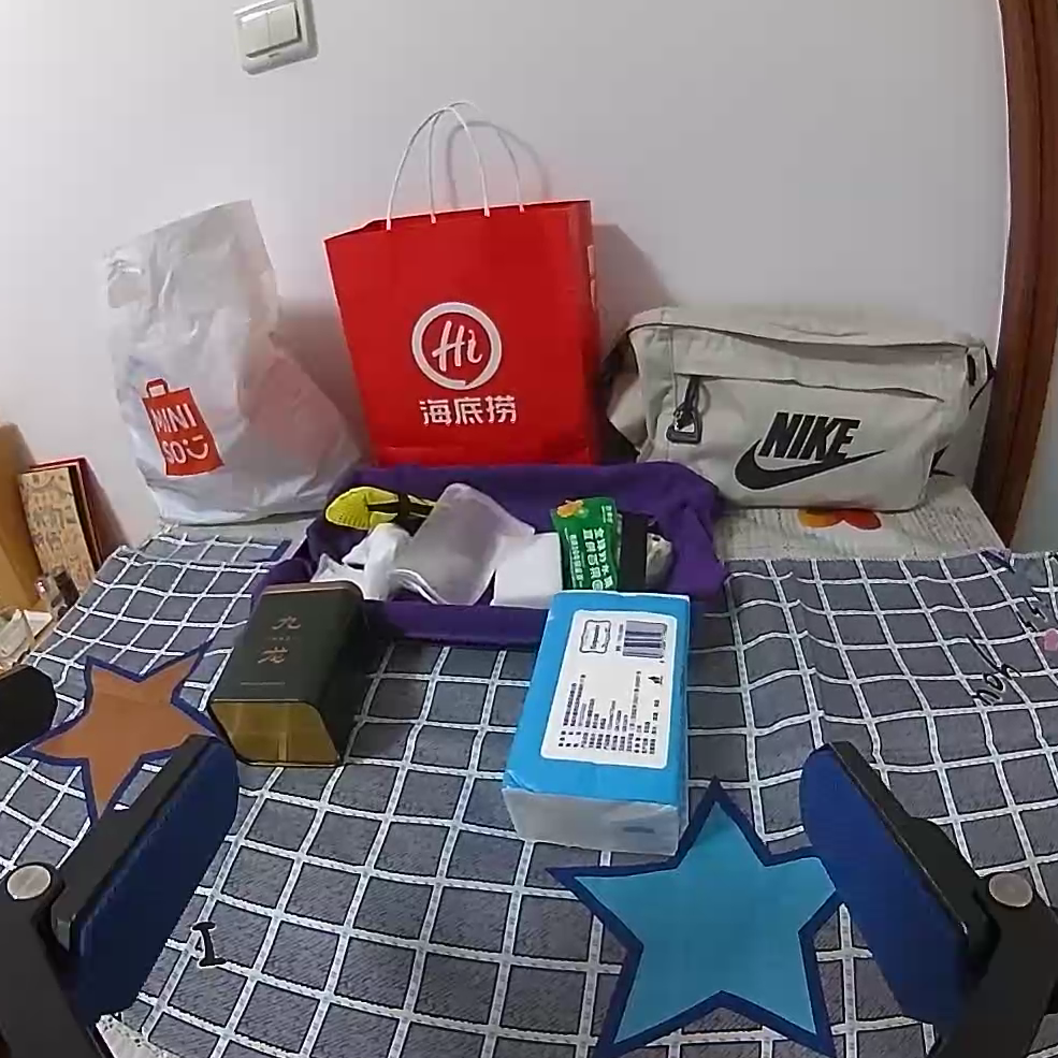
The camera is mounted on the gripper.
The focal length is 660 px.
1. To centre the beige Nike bag located at (778, 405) by trimming the frame, which side should I trim, right or left?
Left
2. Standing equally far from each, which of the beige Nike bag located at (778, 405) or the blue tissue pack would call for the longer focal length to fill the shot?
The blue tissue pack
3. Would a sticker reading 'bigger of the pair' be misplaced if it went on the beige Nike bag located at (778, 405) rather than the blue tissue pack?
No
4. A list sorted from nearest to farthest from the camera puts the green packet located at (588, 526) before the blue tissue pack. Is that order wrong or correct?
Wrong
5. For a loop over y counting up from 0 in top-left-origin pixel coordinates, which is reached first, the blue tissue pack or the green packet located at (588, 526)?
The green packet
6. After a quarter turn clockwise of the image, which of the blue tissue pack or the green packet located at (588, 526) lies closer to the right edge?
The green packet
